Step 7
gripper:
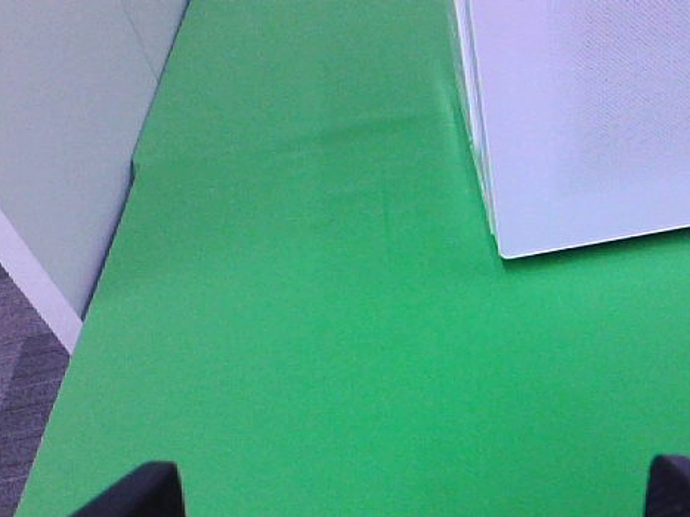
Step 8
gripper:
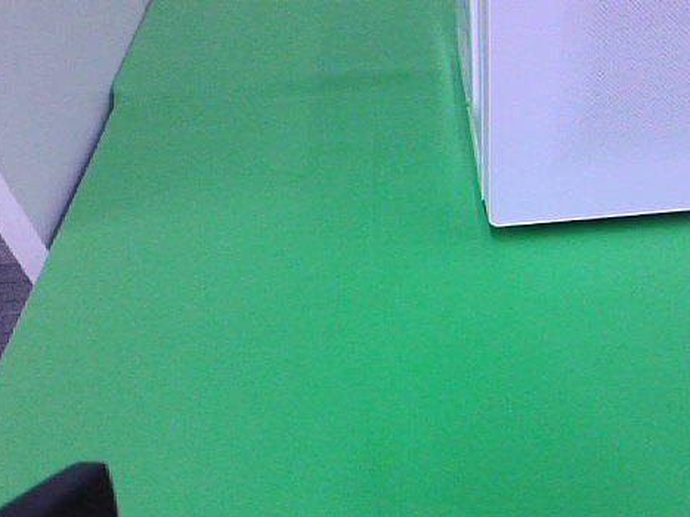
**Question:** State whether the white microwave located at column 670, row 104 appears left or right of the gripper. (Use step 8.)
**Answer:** Right

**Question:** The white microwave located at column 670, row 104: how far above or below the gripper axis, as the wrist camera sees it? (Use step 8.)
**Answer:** Up by 3.6 centimetres

